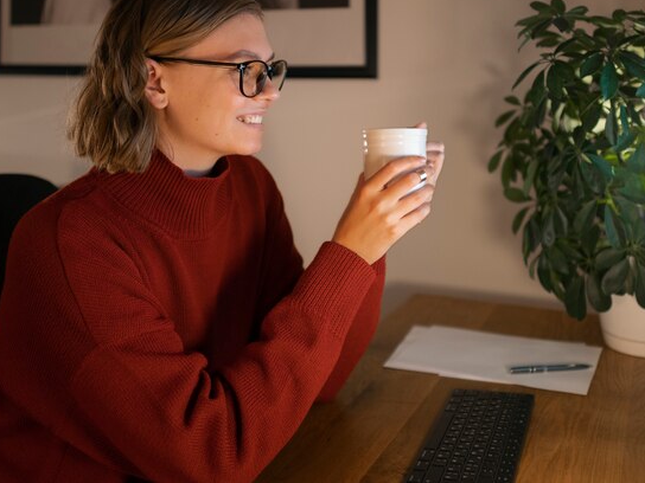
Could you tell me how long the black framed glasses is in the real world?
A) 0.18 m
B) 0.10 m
A) 0.18 m
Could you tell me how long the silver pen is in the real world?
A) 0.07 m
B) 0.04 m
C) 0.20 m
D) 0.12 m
D) 0.12 m
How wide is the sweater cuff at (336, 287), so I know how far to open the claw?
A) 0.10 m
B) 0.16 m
A) 0.10 m
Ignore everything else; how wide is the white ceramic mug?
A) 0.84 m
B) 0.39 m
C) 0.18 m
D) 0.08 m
D) 0.08 m
